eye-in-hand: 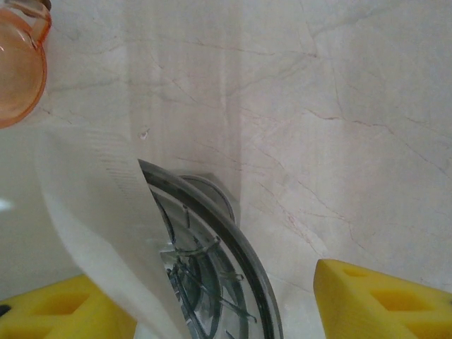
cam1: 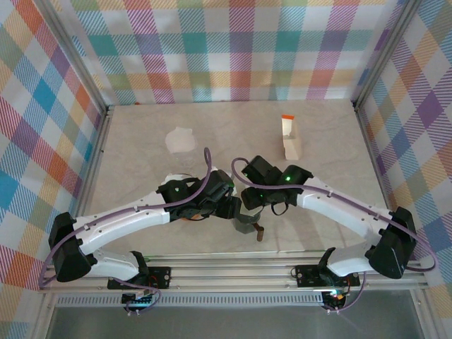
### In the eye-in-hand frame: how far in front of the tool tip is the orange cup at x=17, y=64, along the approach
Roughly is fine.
Roughly 18 cm.

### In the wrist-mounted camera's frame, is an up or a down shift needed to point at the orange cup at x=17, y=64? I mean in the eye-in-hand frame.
I'd say up.

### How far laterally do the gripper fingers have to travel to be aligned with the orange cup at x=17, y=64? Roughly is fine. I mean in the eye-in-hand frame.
Something like 18 cm to the left.

